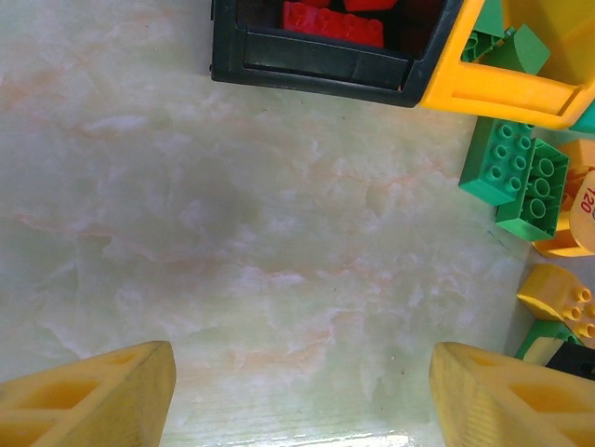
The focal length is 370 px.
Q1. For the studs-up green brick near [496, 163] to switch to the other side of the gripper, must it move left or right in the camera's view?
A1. Left

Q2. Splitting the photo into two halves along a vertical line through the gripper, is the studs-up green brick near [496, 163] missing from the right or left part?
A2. Left

